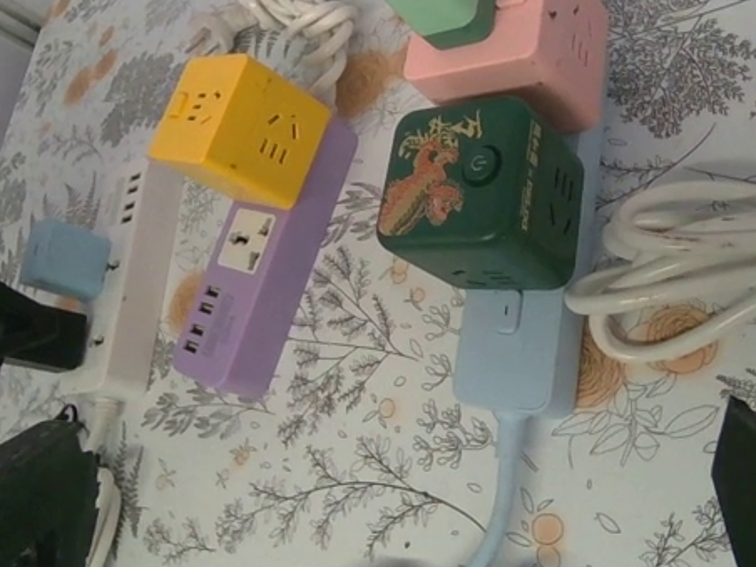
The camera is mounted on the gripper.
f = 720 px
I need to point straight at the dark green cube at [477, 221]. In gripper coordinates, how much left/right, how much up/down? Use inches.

0.7 right, 1.4 down

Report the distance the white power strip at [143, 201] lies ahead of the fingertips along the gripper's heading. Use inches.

13.9

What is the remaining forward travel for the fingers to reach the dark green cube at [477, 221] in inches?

5.6

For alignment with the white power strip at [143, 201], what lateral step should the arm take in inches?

7.3 left

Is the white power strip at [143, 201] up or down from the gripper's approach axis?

down

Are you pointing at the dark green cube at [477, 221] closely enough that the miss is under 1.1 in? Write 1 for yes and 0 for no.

0

